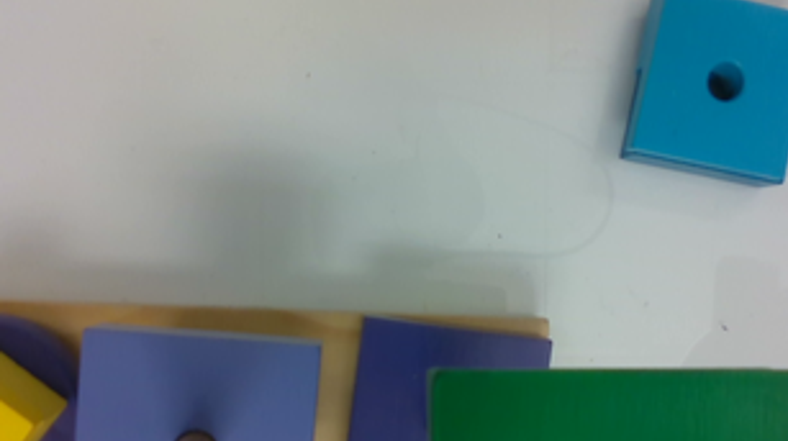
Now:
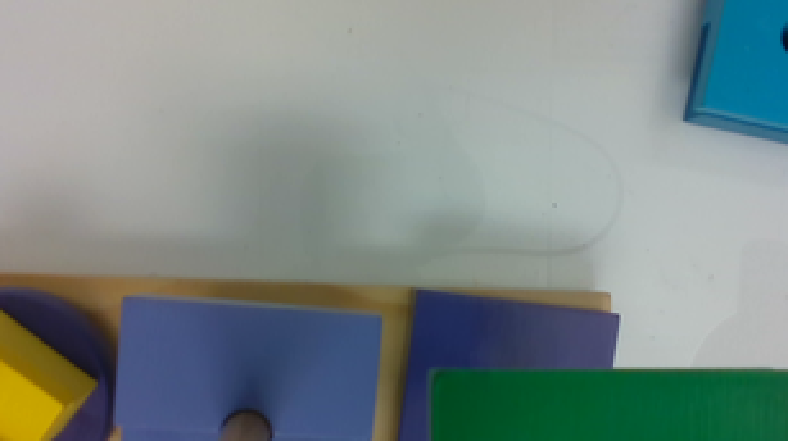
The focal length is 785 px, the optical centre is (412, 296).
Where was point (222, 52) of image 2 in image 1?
[189, 95]
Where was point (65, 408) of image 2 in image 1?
[35, 427]
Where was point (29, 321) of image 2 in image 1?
[6, 346]
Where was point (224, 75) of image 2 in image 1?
[191, 116]
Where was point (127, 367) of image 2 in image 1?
[87, 392]
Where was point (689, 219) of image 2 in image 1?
[625, 249]
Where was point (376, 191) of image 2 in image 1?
[332, 223]
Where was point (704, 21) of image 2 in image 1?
[638, 67]
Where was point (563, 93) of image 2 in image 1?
[507, 133]
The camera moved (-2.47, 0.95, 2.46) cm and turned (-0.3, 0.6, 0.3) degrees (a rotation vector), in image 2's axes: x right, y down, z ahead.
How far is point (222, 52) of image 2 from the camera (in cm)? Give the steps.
Same point in image 1: (189, 95)
Lens distortion: small
Without the rotation = (189, 95) rotated by (0.3, -0.6, -0.3) degrees = (179, 91)
Disparity in x = 179 − 222 = -43 px
Pixels from centre = 179 − 412 = -233 px
Depth = (focal length × move right − pixels from centre × move ahead) / disparity = (785 × (-2.47) − (-233) × 2.46) / (-43) = (-1938.95 − (-573.18)) / (-43) = -1365.77 / (-43) = 31.8 cm
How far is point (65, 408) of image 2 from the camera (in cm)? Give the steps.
Same point in image 1: (35, 427)
Lens distortion: small
Without the rotation = (35, 427) rotated by (0.3, -0.6, -0.3) degrees = (26, 425)
Disparity in x = 26 − 65 = -39 px
Pixels from centre = 26 − 412 = -386 px
Depth = (focal length × move right − pixels from centre × move ahead) / disparity = (785 × (-2.47) − (-386) × 2.46) / (-39) = (-1938.95 − (-949.56)) / (-39) = -989.39 / (-39) = 25.4 cm
